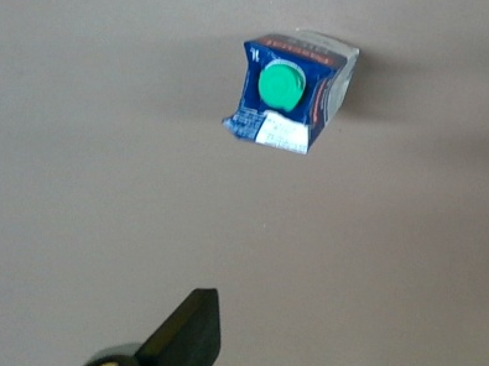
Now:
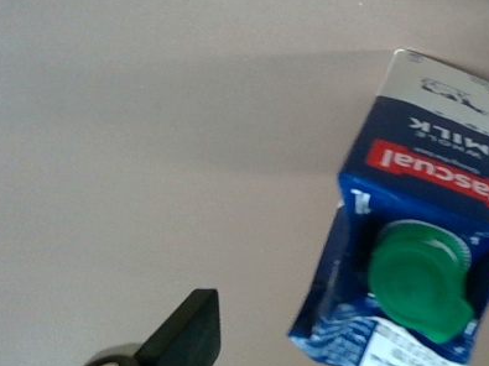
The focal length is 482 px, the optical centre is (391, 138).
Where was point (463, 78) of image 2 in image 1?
[334, 40]
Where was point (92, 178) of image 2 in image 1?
[89, 133]
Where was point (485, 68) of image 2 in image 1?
[351, 38]
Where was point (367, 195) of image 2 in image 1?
[257, 51]
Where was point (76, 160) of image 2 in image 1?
[78, 120]
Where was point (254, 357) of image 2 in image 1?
[208, 272]
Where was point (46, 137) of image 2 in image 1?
[57, 105]
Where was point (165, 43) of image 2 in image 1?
[146, 33]
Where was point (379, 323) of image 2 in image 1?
[267, 116]
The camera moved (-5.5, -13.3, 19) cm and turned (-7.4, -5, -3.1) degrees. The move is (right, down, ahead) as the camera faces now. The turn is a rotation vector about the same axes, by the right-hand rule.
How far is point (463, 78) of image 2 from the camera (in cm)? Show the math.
In image 1: (334, 40)
Lens distortion: small
Without the rotation = (334, 40) rotated by (7.4, 5, 3.1) degrees = (382, -28)
Shift in y = -28 - 78 = -106 px
Pixels from centre = -28 - 138 = -166 px
Depth = (focal length × move down - pixels from centre × move ahead) / shift = (482 × (-13.3) - (-166) × 19) / (-106) = (-6410.6 - (-3154)) / (-106) = -3256.6 / (-106) = 30.7 cm
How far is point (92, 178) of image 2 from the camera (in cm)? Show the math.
In image 1: (89, 133)
Lens distortion: small
Without the rotation = (89, 133) rotated by (7.4, 5, 3.1) degrees = (144, 57)
Shift in y = 57 - 178 = -121 px
Pixels from centre = 57 - 138 = -81 px
Depth = (focal length × move down - pixels from centre × move ahead) / shift = (482 × (-13.3) - (-81) × 19) / (-121) = (-6410.6 - (-1539)) / (-121) = -4871.6 / (-121) = 40.3 cm
